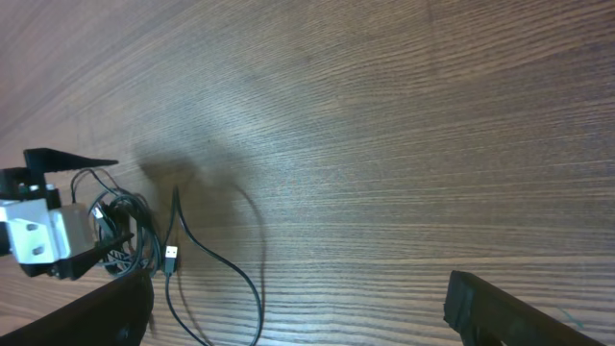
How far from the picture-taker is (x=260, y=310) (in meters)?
0.300

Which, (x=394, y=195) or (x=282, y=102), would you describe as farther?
(x=282, y=102)

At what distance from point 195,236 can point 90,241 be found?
98 mm

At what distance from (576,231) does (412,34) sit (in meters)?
0.163

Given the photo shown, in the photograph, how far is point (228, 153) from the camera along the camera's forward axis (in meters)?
0.311

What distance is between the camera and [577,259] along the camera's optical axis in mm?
184

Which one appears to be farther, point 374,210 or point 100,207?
point 100,207

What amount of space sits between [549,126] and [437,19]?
0.328 feet

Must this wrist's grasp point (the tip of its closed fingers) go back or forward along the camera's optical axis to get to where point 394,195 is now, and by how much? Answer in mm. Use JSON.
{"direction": "forward", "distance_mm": 140}

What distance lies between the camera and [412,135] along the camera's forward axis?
22.6 cm

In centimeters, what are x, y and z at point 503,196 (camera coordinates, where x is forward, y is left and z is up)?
(20.1, -12.9, -1.6)

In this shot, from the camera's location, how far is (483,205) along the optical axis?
20.6cm

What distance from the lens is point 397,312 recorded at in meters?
0.237

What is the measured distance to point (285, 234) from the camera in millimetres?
282

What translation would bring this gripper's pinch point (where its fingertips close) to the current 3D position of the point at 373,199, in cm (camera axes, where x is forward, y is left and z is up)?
(14.8, -5.4, 1.4)

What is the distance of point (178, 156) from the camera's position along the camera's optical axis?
0.347 meters

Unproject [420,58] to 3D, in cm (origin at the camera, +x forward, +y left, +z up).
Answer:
(22.1, -8.3, 8.2)

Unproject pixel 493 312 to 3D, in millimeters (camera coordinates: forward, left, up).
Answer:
(75, -46, -34)

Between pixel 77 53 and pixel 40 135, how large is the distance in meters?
0.166

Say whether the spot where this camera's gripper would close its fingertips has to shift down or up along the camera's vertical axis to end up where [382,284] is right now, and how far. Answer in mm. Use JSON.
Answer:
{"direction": "down", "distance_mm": 53}

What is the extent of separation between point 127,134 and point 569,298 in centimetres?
45.1

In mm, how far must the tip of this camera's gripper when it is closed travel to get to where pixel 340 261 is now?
170

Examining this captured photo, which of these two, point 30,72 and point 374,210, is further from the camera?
point 30,72

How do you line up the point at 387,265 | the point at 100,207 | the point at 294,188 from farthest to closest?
the point at 100,207
the point at 294,188
the point at 387,265

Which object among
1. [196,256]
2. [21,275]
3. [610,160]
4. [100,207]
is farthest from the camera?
[21,275]

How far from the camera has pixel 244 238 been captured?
0.306m

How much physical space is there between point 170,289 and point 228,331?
9.2 cm
